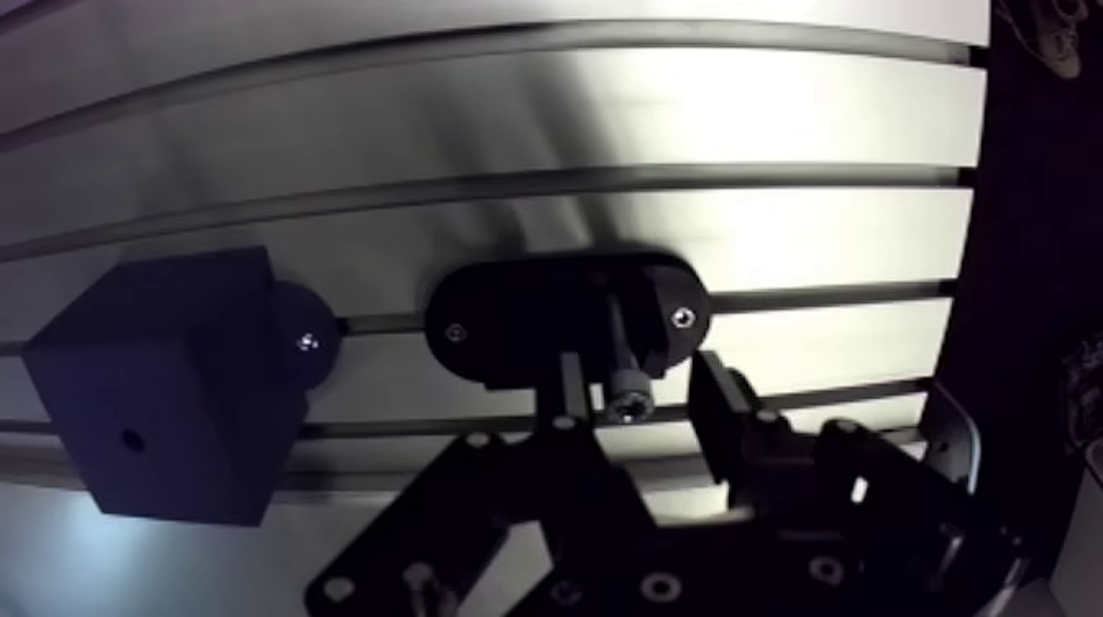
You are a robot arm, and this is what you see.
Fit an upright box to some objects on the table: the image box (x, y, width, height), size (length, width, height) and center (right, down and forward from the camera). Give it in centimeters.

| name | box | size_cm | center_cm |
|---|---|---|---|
| dark blue box | [23, 249, 286, 276] | [7.6, 7.5, 6.8] | [-13.5, 2.5, 19.9] |

